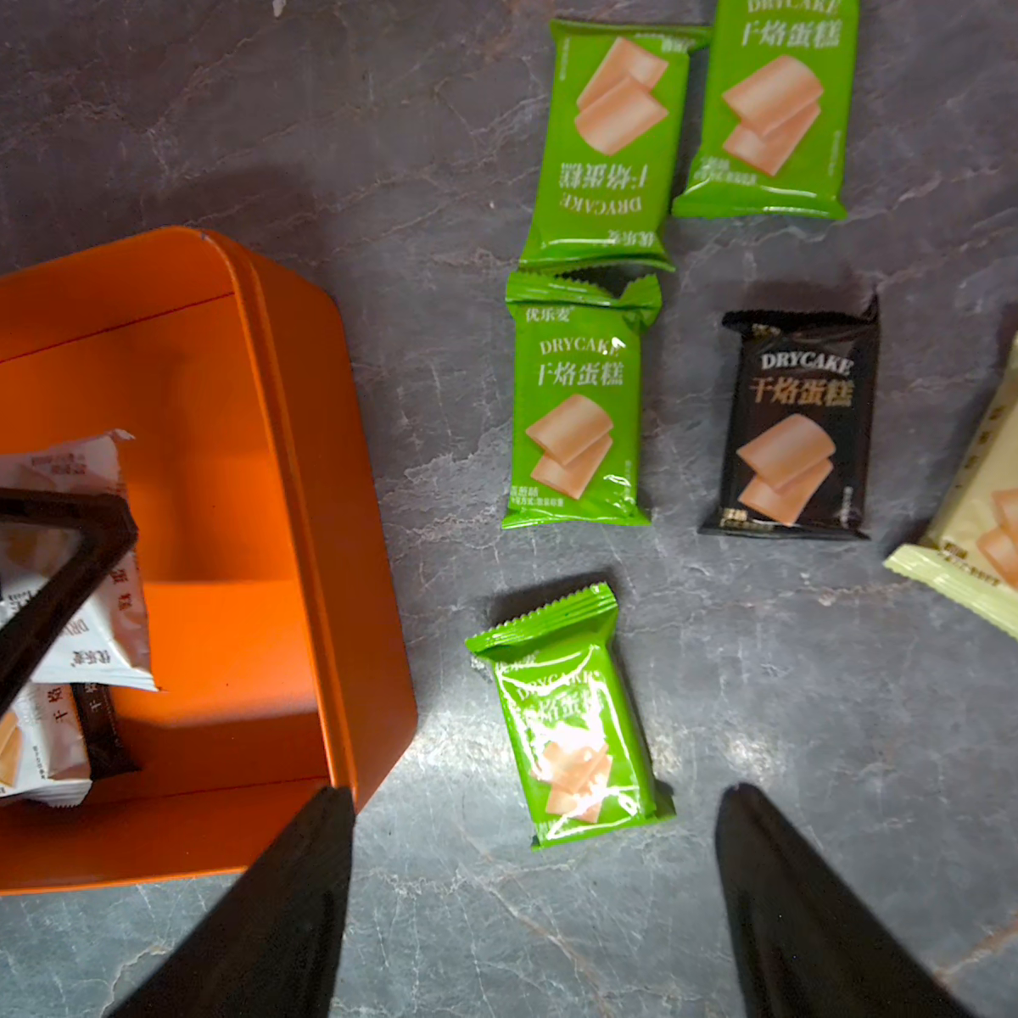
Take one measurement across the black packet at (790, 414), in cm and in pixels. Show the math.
Real size: about 4.2 cm
Opposite edges: (732, 411), (871, 420)
Size in the image = sqrt((871 - 732)^2 + (420 - 411)^2) = 139 px
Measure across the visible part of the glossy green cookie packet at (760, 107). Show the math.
Real size: about 4.4 cm
Opposite edges: (704, 104), (848, 113)
Size in the image = sqrt((848 - 704)^2 + (113 - 104)^2) = 144 px
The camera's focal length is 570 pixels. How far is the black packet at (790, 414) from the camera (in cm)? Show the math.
Depth = focal length * real size / size in the image = 570 * 4.2 / 139 = 17.2 cm
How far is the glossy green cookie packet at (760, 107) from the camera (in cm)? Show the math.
Depth = focal length * real size / size in the image = 570 * 4.4 / 144 = 17.4 cm
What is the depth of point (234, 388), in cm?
22.8
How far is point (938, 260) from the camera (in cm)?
18.7
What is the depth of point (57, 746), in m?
0.217
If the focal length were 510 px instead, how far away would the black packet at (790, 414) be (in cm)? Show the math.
Depth = focal length * real size / size in the image = 510 * 4.2 / 139 = 15.4 cm
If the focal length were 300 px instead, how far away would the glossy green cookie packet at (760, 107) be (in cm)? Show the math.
Depth = focal length * real size / size in the image = 300 * 4.4 / 144 = 9.2 cm
